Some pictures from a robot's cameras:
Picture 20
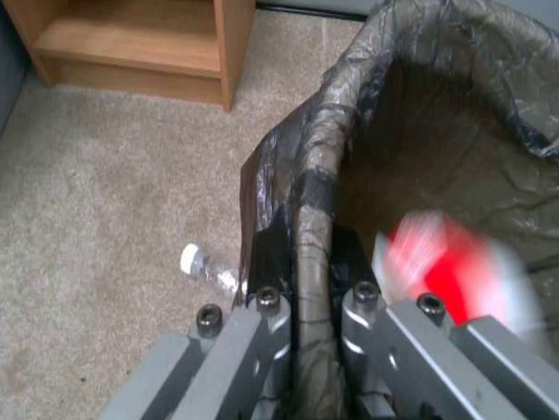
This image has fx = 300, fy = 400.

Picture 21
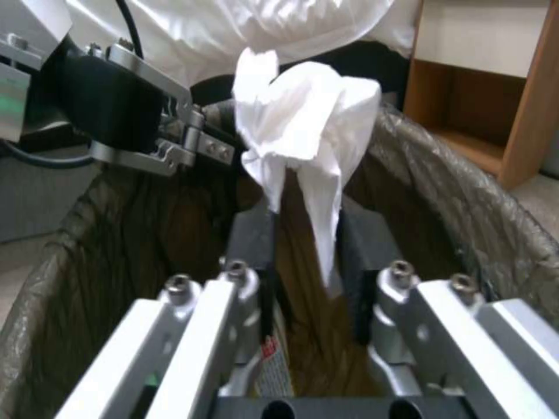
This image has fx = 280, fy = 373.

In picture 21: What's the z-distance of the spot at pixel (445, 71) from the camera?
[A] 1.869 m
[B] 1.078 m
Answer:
B
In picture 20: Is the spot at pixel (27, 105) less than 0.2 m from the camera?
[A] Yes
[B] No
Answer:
B
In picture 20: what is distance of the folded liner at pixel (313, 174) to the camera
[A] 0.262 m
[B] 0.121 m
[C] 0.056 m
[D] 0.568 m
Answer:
B
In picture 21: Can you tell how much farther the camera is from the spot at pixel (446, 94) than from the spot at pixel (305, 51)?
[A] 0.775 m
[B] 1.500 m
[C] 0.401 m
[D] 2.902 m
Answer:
C
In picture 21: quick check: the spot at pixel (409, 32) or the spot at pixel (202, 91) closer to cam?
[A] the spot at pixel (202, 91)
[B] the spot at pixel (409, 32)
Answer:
A
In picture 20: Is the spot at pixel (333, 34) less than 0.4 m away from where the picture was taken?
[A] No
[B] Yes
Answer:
A
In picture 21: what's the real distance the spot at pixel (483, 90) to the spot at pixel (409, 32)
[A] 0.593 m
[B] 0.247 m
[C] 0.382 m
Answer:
C
